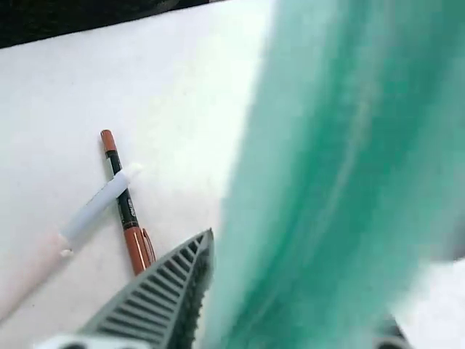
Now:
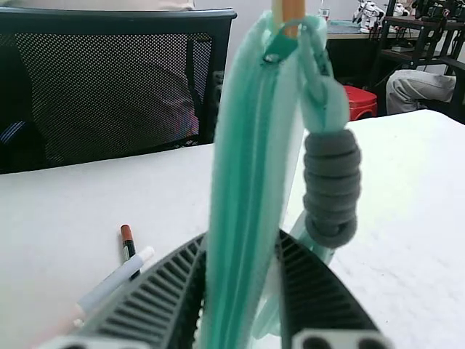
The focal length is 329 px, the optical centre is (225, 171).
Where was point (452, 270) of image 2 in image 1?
out of view
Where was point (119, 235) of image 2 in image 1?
[100, 142]
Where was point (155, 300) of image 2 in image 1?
on the gripper
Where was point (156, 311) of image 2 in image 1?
on the gripper
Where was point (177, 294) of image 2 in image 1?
on the gripper
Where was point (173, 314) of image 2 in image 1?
on the gripper
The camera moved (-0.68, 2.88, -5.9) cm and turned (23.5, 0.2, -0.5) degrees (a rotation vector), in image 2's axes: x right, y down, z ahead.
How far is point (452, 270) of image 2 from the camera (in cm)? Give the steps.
Match in image 1: out of view, so can't triangulate
Estimated depth ≈ 35.7 cm
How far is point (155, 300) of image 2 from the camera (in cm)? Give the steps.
Match in image 1: it moves with the camera, so can't triangulate
Estimated depth ≈ 9.9 cm
